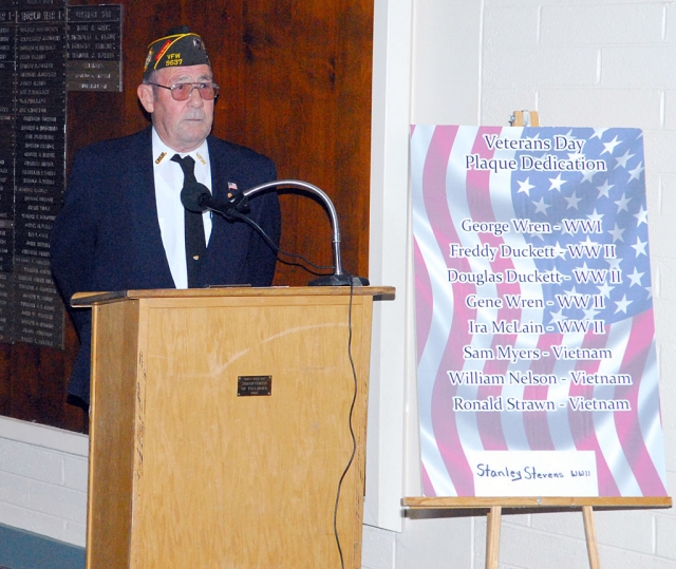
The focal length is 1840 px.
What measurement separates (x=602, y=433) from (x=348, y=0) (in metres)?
1.85

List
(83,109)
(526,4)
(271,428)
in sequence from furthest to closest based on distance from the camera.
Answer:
(83,109), (526,4), (271,428)

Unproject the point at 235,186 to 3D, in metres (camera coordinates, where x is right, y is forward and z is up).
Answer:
(-0.33, 5.87, 0.31)

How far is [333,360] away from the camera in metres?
4.58

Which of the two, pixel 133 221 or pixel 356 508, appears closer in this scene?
pixel 356 508

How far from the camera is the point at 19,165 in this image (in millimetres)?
7495

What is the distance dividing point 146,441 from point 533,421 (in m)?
1.18

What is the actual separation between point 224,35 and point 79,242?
1060 millimetres

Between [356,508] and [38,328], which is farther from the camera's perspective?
[38,328]

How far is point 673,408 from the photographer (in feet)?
17.9

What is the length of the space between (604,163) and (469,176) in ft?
1.23

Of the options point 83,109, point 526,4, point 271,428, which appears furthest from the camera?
point 83,109

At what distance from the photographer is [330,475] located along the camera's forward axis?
15.0 ft

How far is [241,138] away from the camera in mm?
6513

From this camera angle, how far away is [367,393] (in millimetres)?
4657

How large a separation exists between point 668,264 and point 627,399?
0.59 meters

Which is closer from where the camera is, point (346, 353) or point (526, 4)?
point (346, 353)

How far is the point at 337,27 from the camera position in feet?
19.9

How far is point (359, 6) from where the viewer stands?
236 inches

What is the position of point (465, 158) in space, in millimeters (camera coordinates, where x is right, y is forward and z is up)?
(351, 5065, 347)

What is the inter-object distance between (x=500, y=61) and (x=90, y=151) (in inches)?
52.6

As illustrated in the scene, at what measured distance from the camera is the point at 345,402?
4610 mm

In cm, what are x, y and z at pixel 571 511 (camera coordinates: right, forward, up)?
(74, 583, -72)
